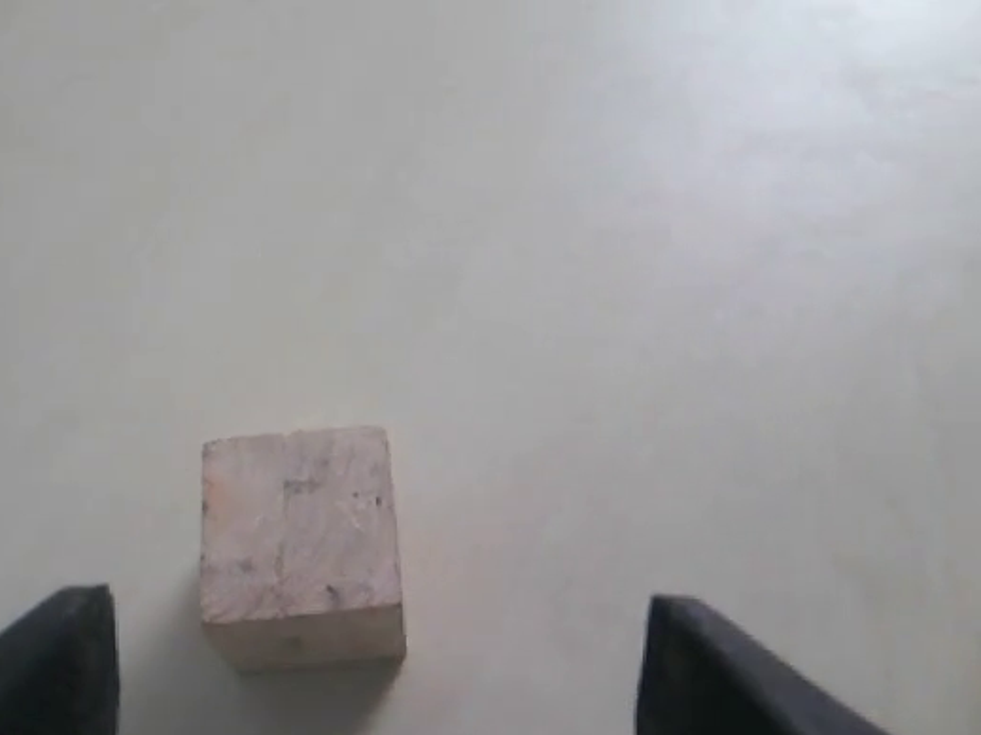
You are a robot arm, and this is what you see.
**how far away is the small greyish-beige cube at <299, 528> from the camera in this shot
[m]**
0.18 meters

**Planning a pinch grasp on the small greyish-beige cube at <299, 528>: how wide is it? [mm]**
37 millimeters

